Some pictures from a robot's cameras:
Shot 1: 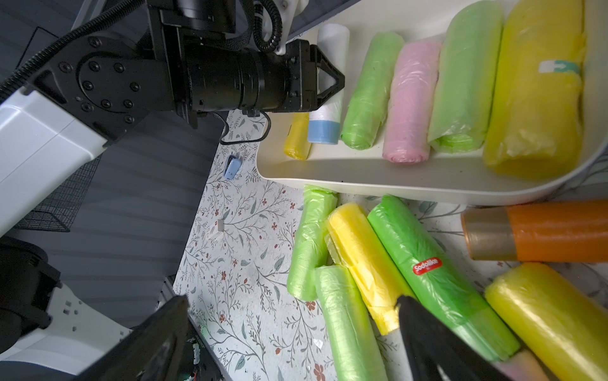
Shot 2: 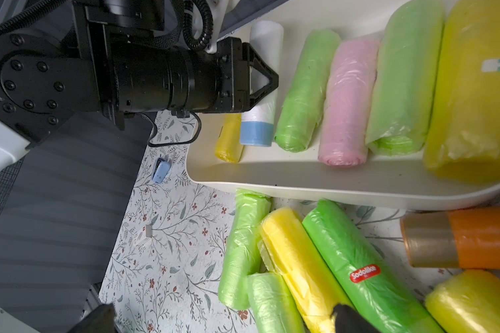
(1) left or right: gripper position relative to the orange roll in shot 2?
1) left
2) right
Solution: 1
